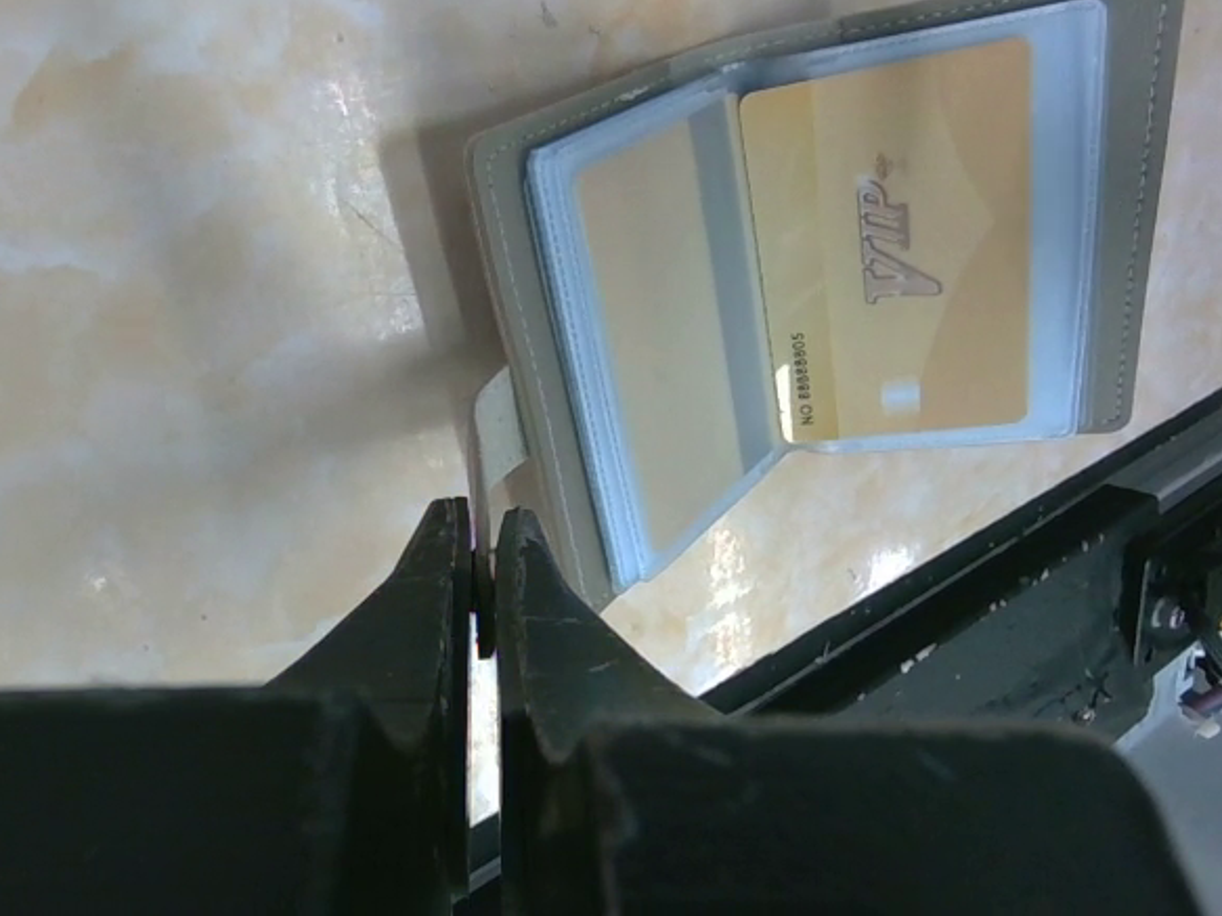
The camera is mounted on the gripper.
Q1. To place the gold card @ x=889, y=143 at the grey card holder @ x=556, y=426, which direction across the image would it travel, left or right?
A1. left

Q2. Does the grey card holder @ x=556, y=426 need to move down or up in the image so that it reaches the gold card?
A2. up

